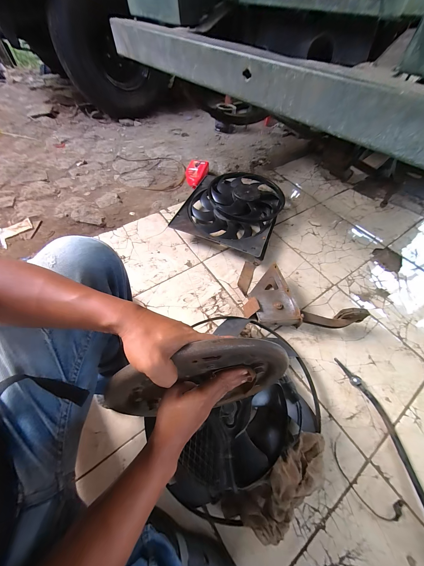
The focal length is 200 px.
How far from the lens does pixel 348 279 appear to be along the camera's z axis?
834 millimetres

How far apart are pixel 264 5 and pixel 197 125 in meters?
0.96

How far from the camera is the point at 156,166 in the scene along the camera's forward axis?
4.011ft

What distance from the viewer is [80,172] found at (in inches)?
43.23

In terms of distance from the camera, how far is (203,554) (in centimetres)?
41.5

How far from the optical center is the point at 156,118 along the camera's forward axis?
1.44 meters

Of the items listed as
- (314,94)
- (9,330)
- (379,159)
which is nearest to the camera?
(9,330)

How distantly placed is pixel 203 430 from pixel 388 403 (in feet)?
1.82

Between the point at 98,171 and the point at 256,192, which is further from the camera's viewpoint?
the point at 98,171

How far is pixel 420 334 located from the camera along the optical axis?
706 mm

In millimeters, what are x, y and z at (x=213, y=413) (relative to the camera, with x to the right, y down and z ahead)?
(3, 305, 475)

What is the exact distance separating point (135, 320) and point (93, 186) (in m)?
1.14

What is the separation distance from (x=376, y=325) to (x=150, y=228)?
3.286 feet

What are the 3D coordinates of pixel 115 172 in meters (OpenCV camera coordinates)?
(-0.542, -0.625, 1.146)

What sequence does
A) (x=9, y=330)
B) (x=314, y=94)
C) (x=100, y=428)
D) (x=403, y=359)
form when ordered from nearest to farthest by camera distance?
(x=9, y=330) → (x=314, y=94) → (x=100, y=428) → (x=403, y=359)

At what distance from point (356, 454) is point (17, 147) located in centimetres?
206.9

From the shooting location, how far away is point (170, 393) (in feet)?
0.99

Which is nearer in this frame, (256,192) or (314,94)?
(314,94)

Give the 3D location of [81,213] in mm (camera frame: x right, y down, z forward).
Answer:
(-599, -317, 930)

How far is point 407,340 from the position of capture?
0.70 metres

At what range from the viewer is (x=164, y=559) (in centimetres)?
34.9

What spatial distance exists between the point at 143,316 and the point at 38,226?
971mm

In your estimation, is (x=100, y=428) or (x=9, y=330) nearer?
(x=9, y=330)
